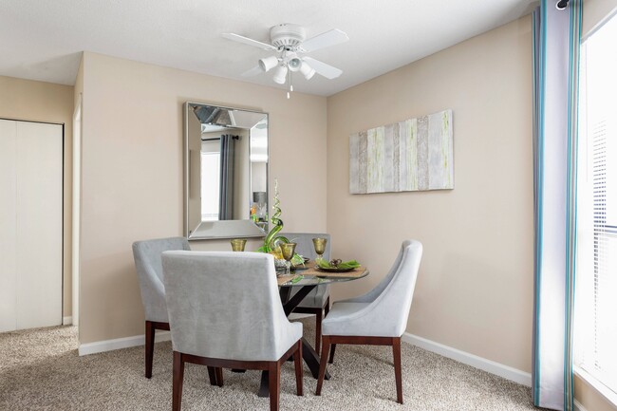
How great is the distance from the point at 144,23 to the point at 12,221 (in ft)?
8.32

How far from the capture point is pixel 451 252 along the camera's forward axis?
10.5 feet

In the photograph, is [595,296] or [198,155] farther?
[198,155]

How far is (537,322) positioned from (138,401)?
7.82 ft

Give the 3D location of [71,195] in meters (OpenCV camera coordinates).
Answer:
(-2.46, -0.11, 4.29)

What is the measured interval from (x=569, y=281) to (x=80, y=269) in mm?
3442

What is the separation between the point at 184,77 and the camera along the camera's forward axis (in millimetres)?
3785

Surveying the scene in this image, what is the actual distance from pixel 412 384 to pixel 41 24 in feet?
11.3

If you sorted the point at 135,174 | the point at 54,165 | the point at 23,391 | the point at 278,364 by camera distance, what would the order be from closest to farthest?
the point at 278,364
the point at 23,391
the point at 135,174
the point at 54,165

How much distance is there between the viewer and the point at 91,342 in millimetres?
3338

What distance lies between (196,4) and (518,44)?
210 centimetres

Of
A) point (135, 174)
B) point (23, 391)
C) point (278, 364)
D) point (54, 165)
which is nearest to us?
point (278, 364)

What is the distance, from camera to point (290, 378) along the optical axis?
2744 millimetres

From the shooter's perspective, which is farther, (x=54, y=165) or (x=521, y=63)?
(x=54, y=165)

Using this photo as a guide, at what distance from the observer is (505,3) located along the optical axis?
252 centimetres

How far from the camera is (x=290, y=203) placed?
4.37 m

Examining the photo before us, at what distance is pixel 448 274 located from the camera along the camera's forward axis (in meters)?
3.22

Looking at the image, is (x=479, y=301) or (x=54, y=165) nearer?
(x=479, y=301)

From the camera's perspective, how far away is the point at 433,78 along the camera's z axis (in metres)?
3.36

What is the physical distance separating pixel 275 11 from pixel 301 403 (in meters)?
2.40

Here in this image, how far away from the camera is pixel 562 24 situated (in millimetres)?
2311

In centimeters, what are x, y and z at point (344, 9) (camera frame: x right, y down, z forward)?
(23, -124, 261)

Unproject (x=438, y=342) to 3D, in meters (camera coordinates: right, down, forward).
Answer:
(1.04, 1.09, 3.30)
